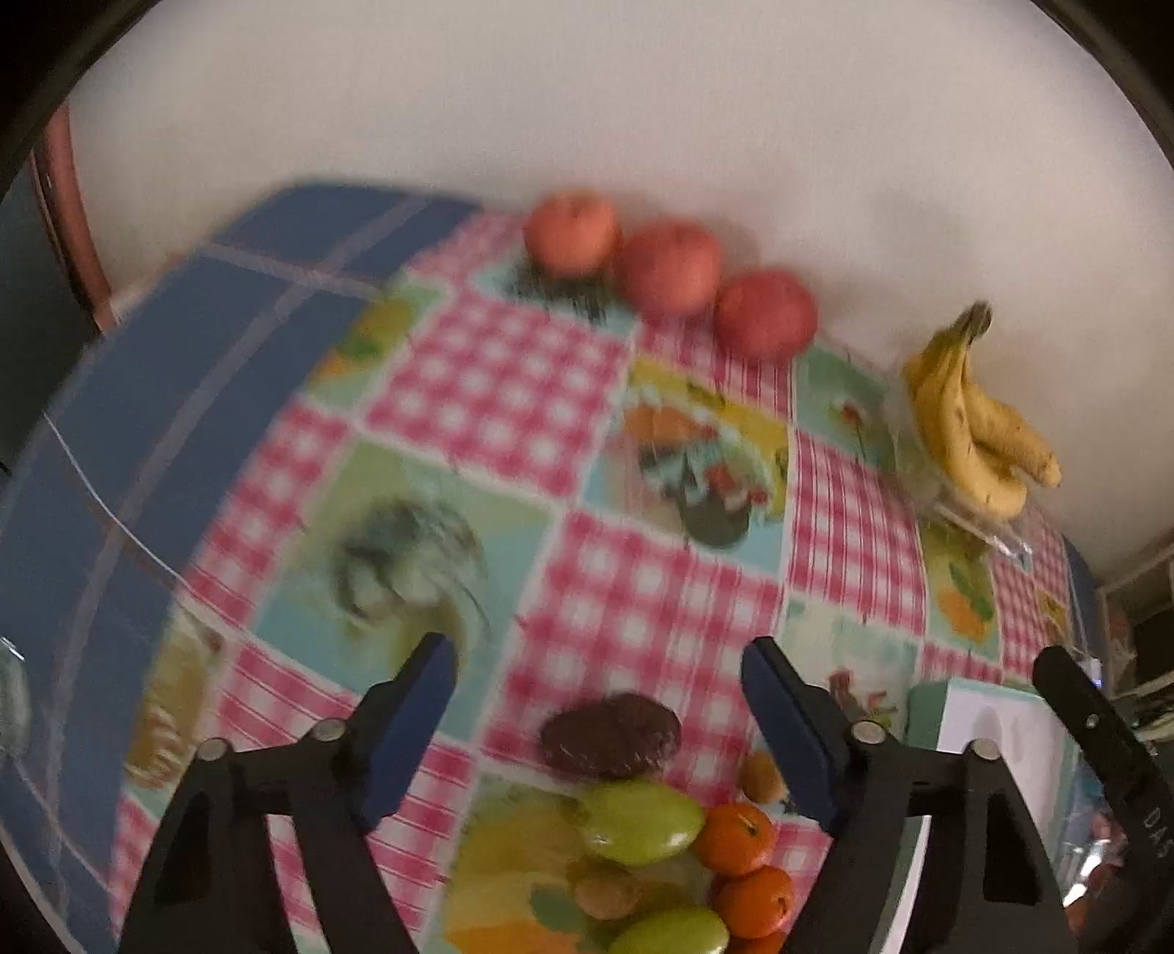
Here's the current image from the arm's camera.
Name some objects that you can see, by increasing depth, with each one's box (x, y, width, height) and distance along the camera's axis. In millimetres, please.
green fruit: [576, 779, 128, 88]; 139 mm
yellow banana: [914, 324, 113, 196]; 225 mm
clear plastic container: [882, 371, 150, 201]; 249 mm
red apple: [615, 219, 108, 102]; 266 mm
red apple: [523, 191, 98, 88]; 269 mm
red apple: [715, 269, 103, 92]; 269 mm

